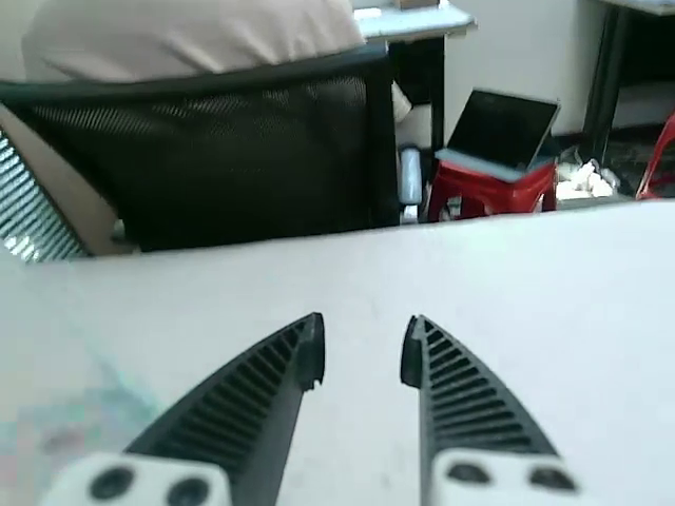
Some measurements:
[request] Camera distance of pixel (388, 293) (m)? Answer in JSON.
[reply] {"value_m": 0.418}
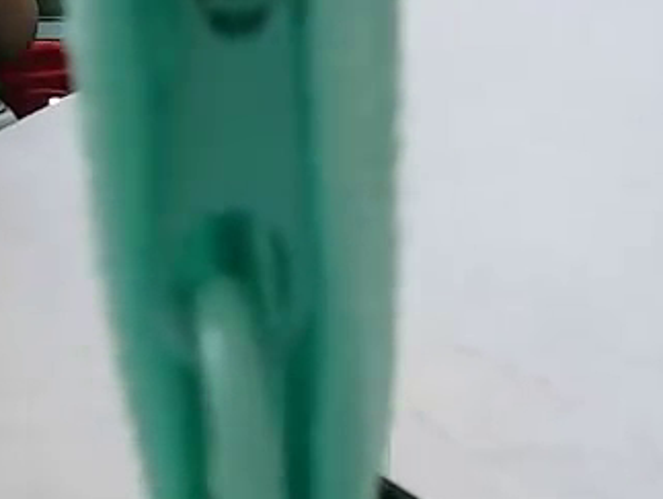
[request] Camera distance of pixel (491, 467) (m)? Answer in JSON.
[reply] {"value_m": 0.285}
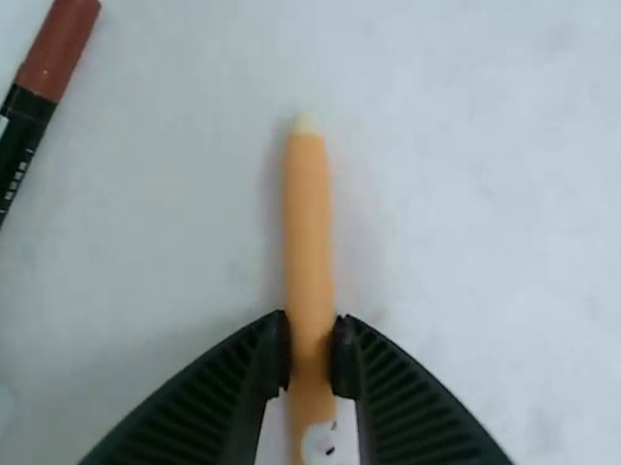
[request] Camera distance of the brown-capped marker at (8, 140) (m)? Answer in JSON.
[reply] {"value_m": 0.152}
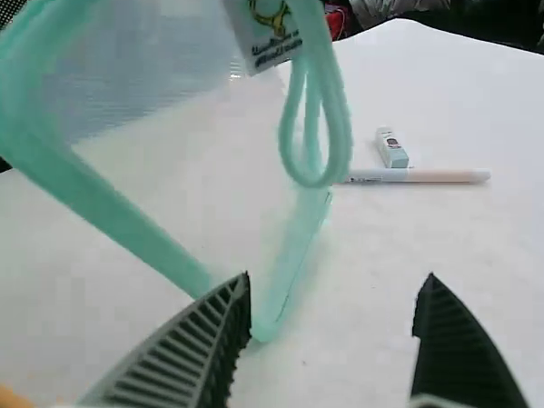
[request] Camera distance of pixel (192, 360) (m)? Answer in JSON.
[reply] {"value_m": 0.091}
